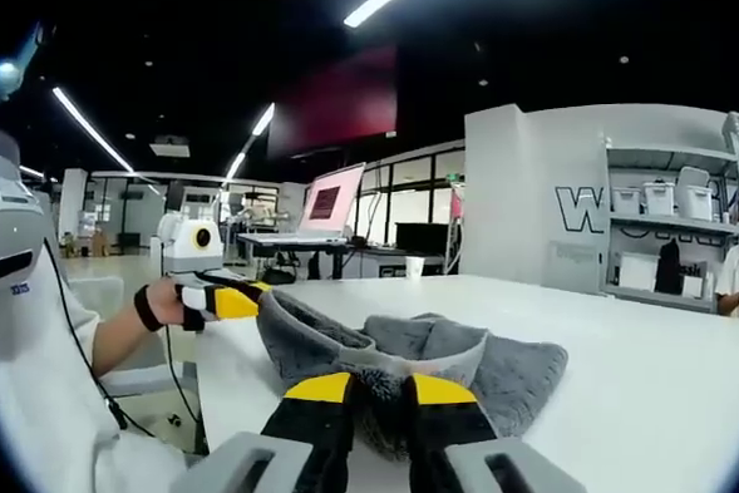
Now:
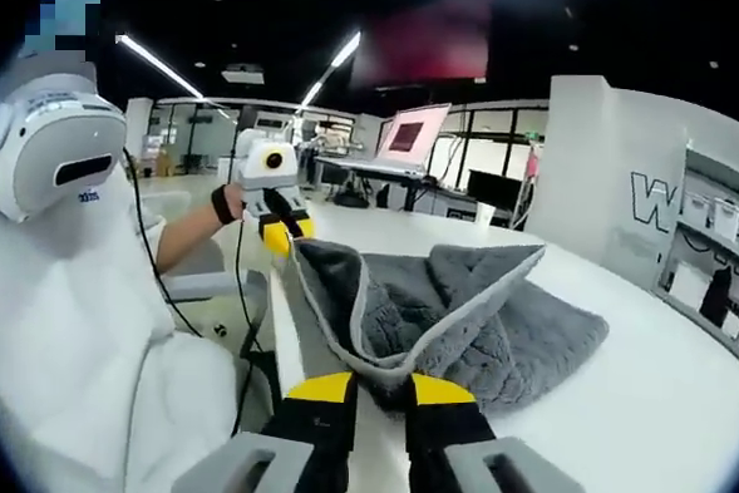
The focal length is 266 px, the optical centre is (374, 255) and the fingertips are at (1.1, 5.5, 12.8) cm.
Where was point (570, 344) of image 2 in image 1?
[529, 386]
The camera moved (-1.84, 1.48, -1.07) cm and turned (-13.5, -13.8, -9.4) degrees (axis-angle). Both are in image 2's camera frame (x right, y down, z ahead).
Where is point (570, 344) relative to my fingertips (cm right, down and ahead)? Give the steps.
Same point in image 1: (529, 386)
Lens distortion: too large to triangulate
Estimated depth ≈ 19.5 cm
Right of the camera ≈ 18.9 cm
Down from the camera ≈ 8.7 cm
Offset = (right, down, depth) - fingertips = (18.9, 8.7, 19.5) - (1.1, 5.5, 12.8) = (17.8, 3.2, 6.7) cm
Would closing now pinch that exact spot? no
